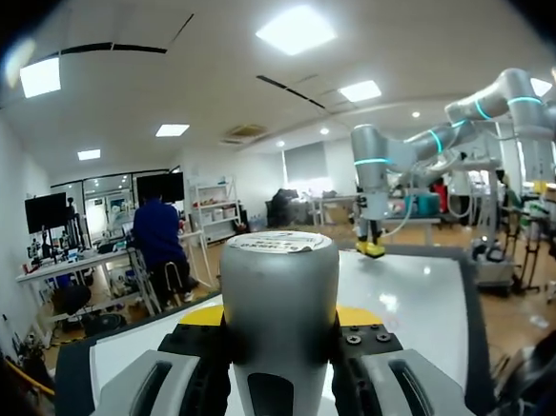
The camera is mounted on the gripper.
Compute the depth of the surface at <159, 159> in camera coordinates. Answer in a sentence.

The camera is separated from the surface at <159, 159> by 5.034 m.

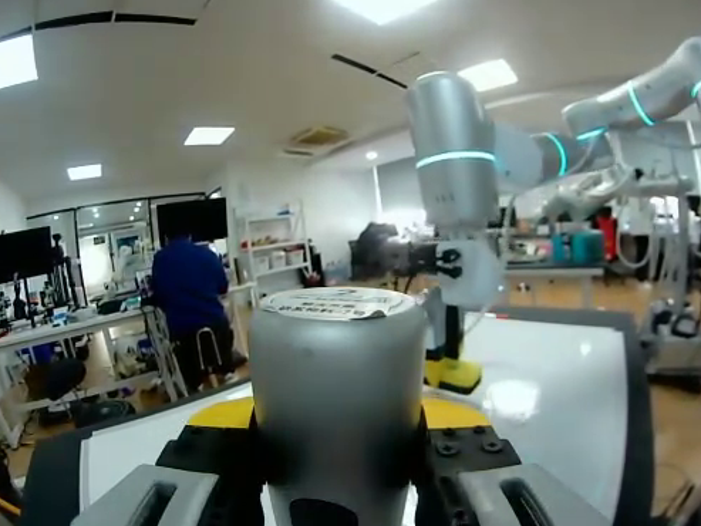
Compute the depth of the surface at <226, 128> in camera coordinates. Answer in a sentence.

The camera is separated from the surface at <226, 128> by 3.405 m.

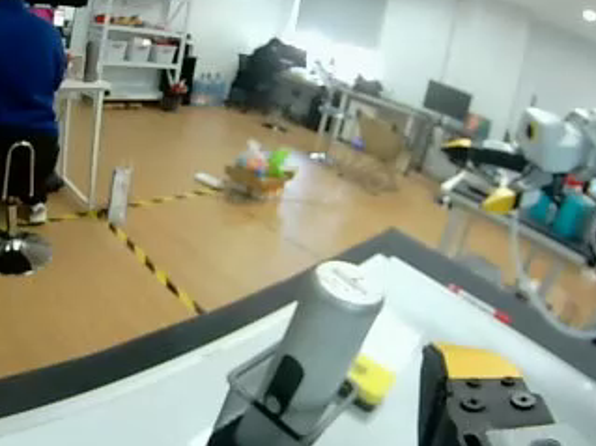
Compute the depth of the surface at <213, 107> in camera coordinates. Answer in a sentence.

The camera is separated from the surface at <213, 107> by 5.279 m.

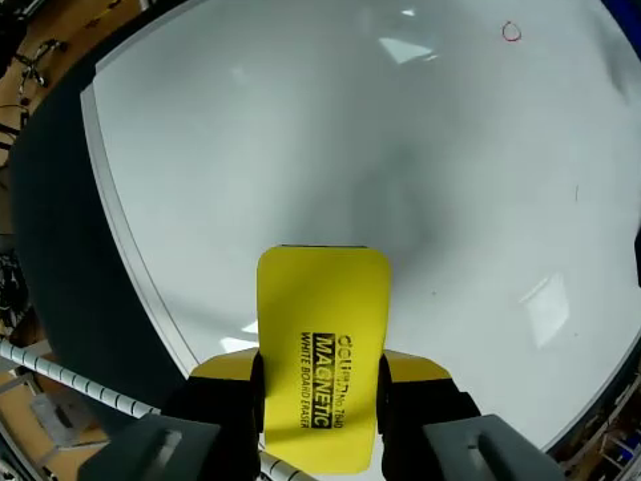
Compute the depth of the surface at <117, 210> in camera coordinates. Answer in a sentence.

The camera is separated from the surface at <117, 210> by 0.163 m.

